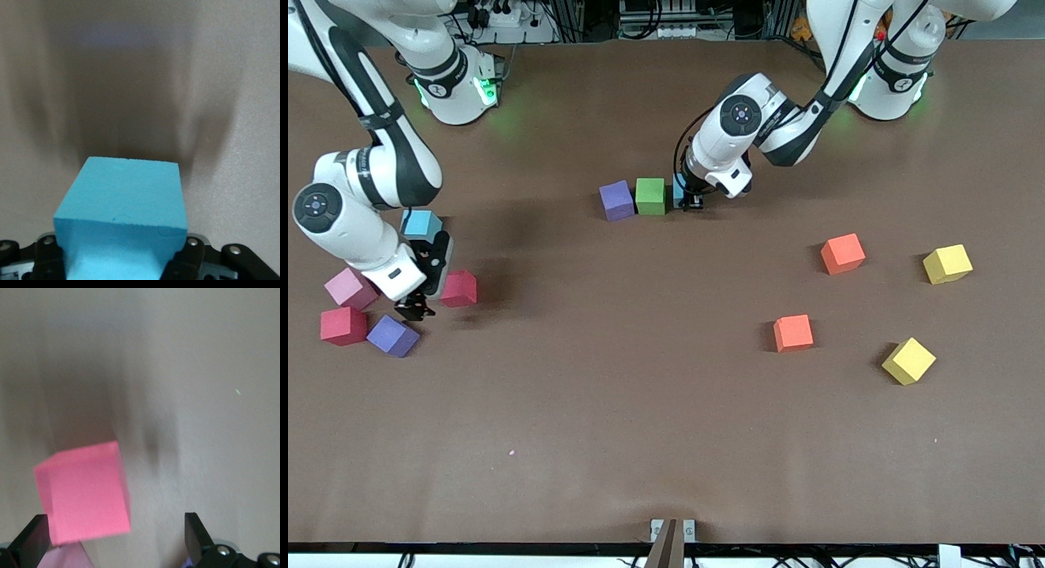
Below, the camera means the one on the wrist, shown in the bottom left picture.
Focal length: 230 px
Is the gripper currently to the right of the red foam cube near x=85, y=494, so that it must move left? yes
